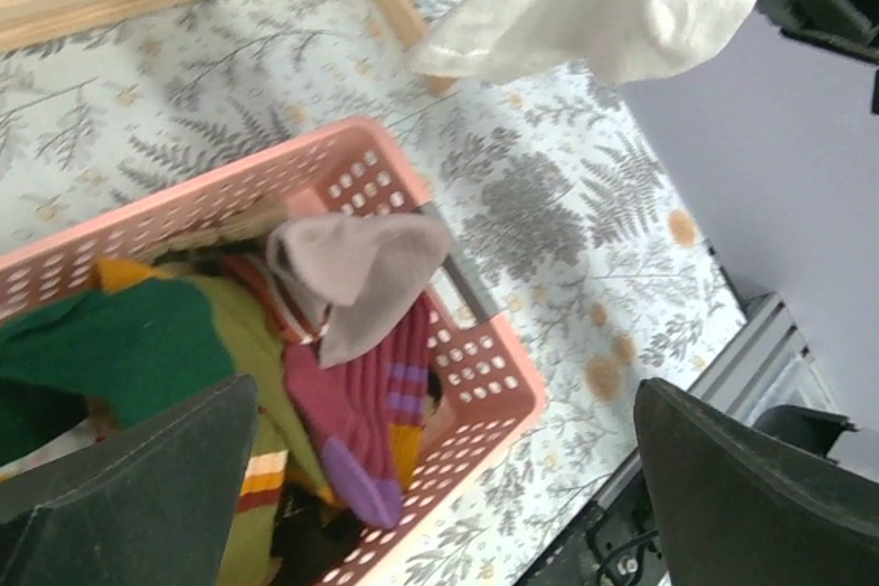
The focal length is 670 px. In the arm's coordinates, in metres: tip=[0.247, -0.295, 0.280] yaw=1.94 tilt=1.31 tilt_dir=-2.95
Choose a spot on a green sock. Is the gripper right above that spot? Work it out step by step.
Green sock: pixel (90, 359)
Going straight down, the gripper lands at: (175, 494)
Gap right in the picture: about -0.063 m
Gap up in the picture: about 0.025 m
Picture right, in the arm's axes = (cos(yaw), sin(yaw)) = (cos(1.94), sin(1.94)) = (-0.361, 0.933)
Picture up, in the arm's axes = (-sin(yaw), cos(yaw)) = (-0.933, -0.361)
Move = gap right * picture right + gap up * picture up = -0.063 * (-0.361, 0.933) + 0.025 * (-0.933, -0.361) = (-0.001, -0.068) m
Target = tip + move = (0.247, -0.295) + (-0.001, -0.068) = (0.246, -0.363) m
Distance to move = sqrt((-0.001)^2 + (-0.068)^2) = 0.068 m
Lined up (within 0.02 m)? 0.068 >= 0.02, so no
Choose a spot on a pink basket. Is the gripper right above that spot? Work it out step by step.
Pink basket: pixel (479, 375)
Going straight down, the gripper lands at: (175, 494)
Gap right in the picture: about 0.164 m
Gap up in the picture: about 0.079 m
Picture right, in the arm's axes = (cos(yaw), sin(yaw)) = (cos(1.94), sin(1.94)) = (-0.361, 0.933)
Picture up, in the arm's axes = (-sin(yaw), cos(yaw)) = (-0.933, -0.361)
Move = gap right * picture right + gap up * picture up = 0.164 * (-0.361, 0.933) + 0.079 * (-0.933, -0.361) = (-0.133, 0.124) m
Target = tip + move = (0.247, -0.295) + (-0.133, 0.124) = (0.114, -0.171) m
Distance to move = sqrt((-0.133)^2 + 0.124^2) = 0.182 m
Lined up (within 0.02 m)? 0.182 >= 0.02, so no
